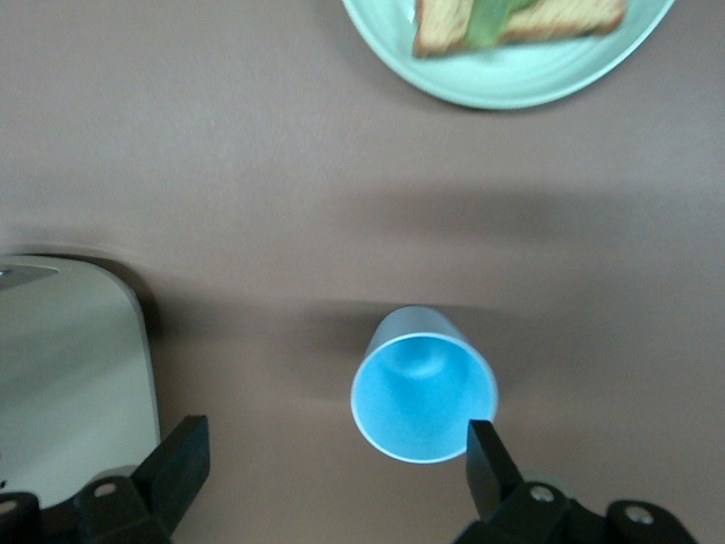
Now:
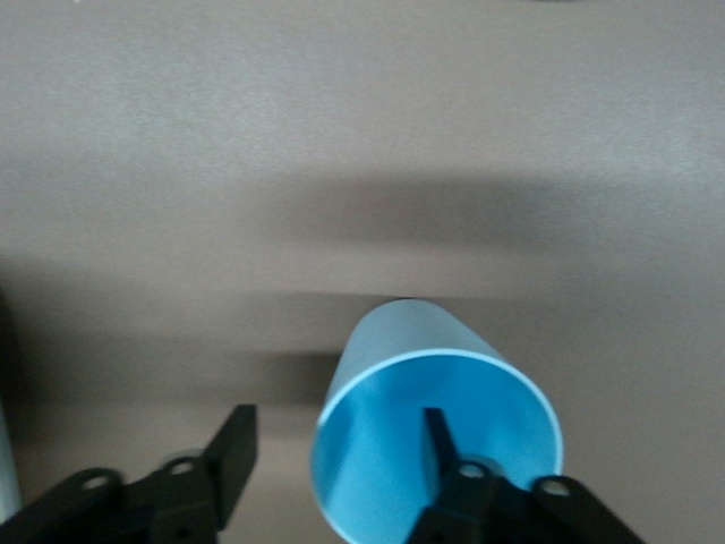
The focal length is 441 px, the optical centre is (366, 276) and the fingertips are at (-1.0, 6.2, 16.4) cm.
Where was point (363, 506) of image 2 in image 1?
[381, 427]
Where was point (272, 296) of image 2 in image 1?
[325, 302]
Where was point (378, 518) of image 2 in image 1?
[392, 438]
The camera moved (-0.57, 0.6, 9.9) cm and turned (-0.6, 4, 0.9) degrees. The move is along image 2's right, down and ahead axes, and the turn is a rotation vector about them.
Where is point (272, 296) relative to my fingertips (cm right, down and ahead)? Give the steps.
Match in image 1: (325, 302)
Lens distortion: small
With the camera's turn undone = (325, 302) rotated by (0.6, -4, -0.9) degrees = (294, 298)
Disparity in x = 294 - 272 = 22 px
Pixels from centre = 294 - 366 = -72 px
Depth = (focal length * move right - pixels from centre * move ahead) / disparity = (441 * (-0.57) - (-72) * 9.9) / 22 = (-251.37 - (-712.8)) / 22 = 461.43 / 22 = 21.0 cm
Right of the camera = (x - centre x) * depth / focal length = (272 - 366) * 21.0 / 441 = -4.5 cm
Down from the camera = (y - centre y) * depth / focal length = (296 - 276) * 21.0 / 441 = 1.0 cm
Offset = (right, down, depth) - fingertips = (-4.5, 1.0, 21.0) - (-1.0, 6.2, 16.4) = (-3.5, -5.2, 4.6) cm
Between the fingers? no
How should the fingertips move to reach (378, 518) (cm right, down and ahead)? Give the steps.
Match in image 1: (392, 438)
Lens distortion: small
With the camera's turn undone = (392, 438) rotated by (0.6, -4, -0.9) degrees = (364, 432)
Disparity in y = 432 - 518 = -86 px
Pixels from centre = 432 - 276 = 156 px
Depth = (focal length * move down - pixels from centre * move ahead) / disparity = (441 * 0.6 - 156 * 9.9) / (-86) = (264.6 - 1544.4) / (-86) = -1279.8 / (-86) = 14.9 cm
Right of the camera = (x - centre x) * depth / focal length = (378 - 366) * 14.9 / 441 = 0.4 cm
Down from the camera = (y - centre y) * depth / focal length = (518 - 276) * 14.9 / 441 = 8.2 cm
Offset = (right, down, depth) - fingertips = (0.4, 8.2, 14.9) - (-1.0, 6.2, 16.4) = (1.4, 2.0, -1.5) cm
Between the fingers? no
